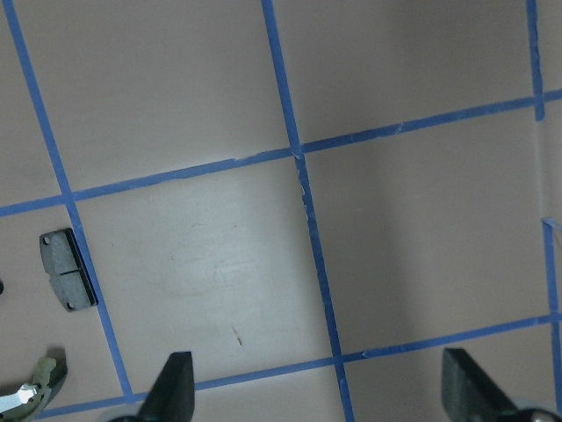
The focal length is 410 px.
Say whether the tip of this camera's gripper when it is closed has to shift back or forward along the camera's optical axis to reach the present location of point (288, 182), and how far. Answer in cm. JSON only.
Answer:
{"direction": "forward", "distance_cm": 25.7}

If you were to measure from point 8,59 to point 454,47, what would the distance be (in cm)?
43.2

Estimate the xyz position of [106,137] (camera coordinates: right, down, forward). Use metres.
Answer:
(-0.177, -0.075, 0.408)

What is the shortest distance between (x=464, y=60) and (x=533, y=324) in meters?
0.29

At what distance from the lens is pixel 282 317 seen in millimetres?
445

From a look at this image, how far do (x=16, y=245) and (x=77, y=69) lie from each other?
0.643 feet

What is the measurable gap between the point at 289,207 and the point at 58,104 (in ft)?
0.82

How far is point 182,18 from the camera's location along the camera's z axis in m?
0.39

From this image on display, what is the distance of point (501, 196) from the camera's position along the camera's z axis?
1.377ft

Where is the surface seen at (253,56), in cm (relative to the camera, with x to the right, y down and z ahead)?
(-2.9, -15.1, 39.4)

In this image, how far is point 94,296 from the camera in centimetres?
43.4

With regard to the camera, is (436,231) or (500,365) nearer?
(436,231)

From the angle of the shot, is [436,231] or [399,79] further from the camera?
[436,231]

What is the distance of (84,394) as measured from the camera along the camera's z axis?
0.46m

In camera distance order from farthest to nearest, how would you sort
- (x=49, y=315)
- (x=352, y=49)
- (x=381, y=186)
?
1. (x=49, y=315)
2. (x=381, y=186)
3. (x=352, y=49)

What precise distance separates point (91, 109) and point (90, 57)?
1.93 inches

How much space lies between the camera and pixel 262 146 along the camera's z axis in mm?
410

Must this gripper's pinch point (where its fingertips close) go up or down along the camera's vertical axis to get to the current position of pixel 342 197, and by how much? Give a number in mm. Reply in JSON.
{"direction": "up", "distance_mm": 73}

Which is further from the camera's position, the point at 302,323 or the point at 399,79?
the point at 302,323

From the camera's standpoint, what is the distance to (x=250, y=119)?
405 millimetres

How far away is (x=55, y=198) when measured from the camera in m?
0.42

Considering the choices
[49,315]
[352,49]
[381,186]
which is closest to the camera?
[352,49]

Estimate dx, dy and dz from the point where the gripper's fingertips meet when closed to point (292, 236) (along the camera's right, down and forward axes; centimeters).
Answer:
(-0.2, -3.2, 26.8)

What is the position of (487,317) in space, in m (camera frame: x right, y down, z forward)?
(0.224, 0.115, 0.445)

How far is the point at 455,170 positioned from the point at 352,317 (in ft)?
0.62

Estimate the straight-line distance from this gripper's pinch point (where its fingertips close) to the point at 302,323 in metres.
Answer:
0.29

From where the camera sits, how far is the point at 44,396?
43.3cm
